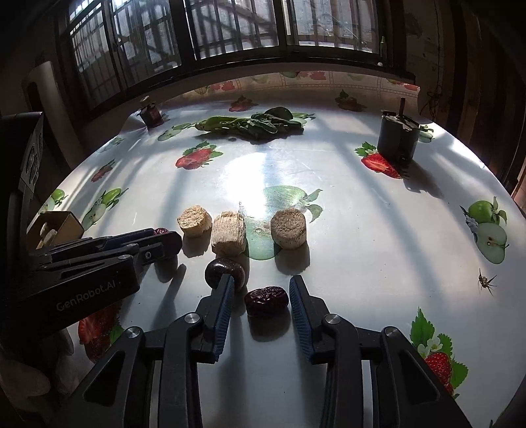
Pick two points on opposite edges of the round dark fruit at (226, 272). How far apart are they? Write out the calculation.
Actual size ≈ 2.8 cm
Endpoints: (204, 271), (245, 274)
Size in pixels = √((245 − 204)² + (274 − 271)²) = 41 px
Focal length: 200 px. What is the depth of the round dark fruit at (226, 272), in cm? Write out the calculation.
Depth = focal length × actual size / size in pixels = 200 × 2.8 / 41 = 13.7 cm
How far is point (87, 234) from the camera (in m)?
0.202
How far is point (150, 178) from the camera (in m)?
0.259
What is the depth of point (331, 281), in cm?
13.1
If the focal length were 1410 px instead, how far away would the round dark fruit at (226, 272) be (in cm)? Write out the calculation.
Depth = focal length × actual size / size in pixels = 1410 × 2.8 / 41 = 96.3 cm
